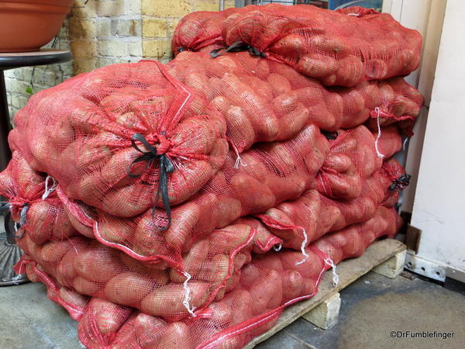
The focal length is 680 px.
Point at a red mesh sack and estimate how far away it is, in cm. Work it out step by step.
Pixel: (215, 199)
Edges: (104, 243), (327, 150)
Apparent size = sqrt((327 - 104)**2 + (243 - 150)**2) = 242 px
True size ~ 58.5 cm
Distance = focal length * true size / apparent size = 680 * 58.5 / 242 = 164.4 cm
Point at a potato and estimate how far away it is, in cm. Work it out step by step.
Pixel: (173, 300)
Edges: (140, 309), (208, 292)
Apparent size = sqrt((208 - 140)**2 + (309 - 292)**2) = 70 px
True size ~ 16.2 cm
Distance = focal length * true size / apparent size = 680 * 16.2 / 70 = 157.4 cm
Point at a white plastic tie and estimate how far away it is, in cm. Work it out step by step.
Pixel: (378, 135)
Edges: (377, 107), (380, 158)
Apparent size = sqrt((380 - 377)**2 + (158 - 107)**2) = 51 px
True size ~ 15.9 cm
Distance = focal length * true size / apparent size = 680 * 15.9 / 51 = 212.0 cm
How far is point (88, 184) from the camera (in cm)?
149.2
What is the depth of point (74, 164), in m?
1.51
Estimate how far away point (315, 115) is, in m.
1.84
